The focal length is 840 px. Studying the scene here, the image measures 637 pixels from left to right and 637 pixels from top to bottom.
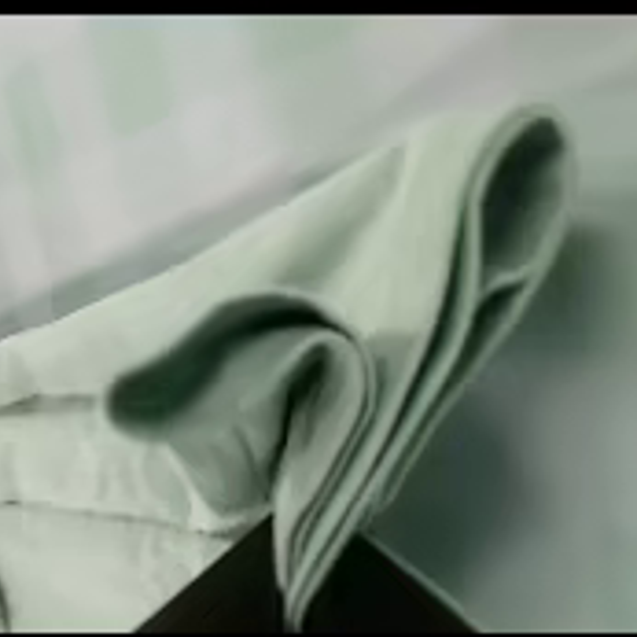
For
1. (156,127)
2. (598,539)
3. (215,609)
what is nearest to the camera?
(215,609)

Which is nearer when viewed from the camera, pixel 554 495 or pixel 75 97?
pixel 554 495

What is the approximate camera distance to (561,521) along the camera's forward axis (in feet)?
0.634

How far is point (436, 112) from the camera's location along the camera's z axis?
190 millimetres

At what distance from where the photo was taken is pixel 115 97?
28.3cm

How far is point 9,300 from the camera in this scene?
0.389m

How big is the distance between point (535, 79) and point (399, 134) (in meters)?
0.037

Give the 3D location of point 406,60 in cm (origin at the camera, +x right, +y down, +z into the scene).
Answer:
(2.0, -5.7, 19.2)

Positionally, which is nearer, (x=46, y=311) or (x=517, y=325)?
(x=517, y=325)

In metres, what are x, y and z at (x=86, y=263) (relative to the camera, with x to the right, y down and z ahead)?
(-0.090, -0.021, 0.326)

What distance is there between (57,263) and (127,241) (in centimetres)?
5.9

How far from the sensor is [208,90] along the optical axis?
245 millimetres

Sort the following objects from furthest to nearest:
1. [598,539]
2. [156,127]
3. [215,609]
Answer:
[156,127] → [598,539] → [215,609]

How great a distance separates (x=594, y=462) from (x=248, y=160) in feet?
0.406

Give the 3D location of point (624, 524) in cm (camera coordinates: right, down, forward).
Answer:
(6.6, 4.4, 18.2)

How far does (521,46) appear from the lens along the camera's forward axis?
0.562ft

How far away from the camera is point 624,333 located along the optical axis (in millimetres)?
171

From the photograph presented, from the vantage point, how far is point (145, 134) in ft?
0.902

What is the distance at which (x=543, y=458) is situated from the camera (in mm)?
193

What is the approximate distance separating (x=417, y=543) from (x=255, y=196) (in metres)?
0.107

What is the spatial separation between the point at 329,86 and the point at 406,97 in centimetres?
2.5

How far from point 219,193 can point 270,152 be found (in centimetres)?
2.9

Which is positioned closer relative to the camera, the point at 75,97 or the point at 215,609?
the point at 215,609
